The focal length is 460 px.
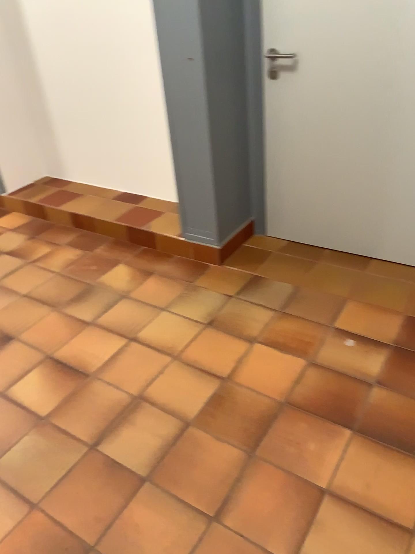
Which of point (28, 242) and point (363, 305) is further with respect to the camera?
point (28, 242)

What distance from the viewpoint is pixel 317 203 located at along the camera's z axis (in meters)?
2.48

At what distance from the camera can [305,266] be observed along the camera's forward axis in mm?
2465

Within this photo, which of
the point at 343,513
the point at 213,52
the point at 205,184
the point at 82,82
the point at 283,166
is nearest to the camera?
the point at 343,513

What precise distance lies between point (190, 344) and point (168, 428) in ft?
1.49

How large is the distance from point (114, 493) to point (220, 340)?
30.9 inches

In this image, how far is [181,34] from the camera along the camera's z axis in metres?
2.00

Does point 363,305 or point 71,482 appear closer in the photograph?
point 71,482

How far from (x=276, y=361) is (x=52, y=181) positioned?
245 centimetres

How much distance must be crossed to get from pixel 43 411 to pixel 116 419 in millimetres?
300

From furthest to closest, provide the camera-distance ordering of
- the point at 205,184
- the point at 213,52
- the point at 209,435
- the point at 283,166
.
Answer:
the point at 283,166
the point at 205,184
the point at 213,52
the point at 209,435

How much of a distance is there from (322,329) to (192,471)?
87 cm

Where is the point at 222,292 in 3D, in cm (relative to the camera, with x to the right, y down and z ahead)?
(8, 11, 233)

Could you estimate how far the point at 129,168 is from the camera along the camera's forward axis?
10.2 ft

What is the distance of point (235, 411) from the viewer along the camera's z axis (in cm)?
168

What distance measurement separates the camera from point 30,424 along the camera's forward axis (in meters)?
1.71

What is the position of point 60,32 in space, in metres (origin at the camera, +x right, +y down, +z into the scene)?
(-0.91, -1.48, 2.86)

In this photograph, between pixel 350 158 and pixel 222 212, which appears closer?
pixel 350 158

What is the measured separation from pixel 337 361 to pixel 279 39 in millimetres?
1496

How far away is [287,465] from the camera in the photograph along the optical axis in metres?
1.48

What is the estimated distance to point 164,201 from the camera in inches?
119

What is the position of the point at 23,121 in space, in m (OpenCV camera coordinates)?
(-1.35, -1.11, 3.41)

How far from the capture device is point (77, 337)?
6.95ft
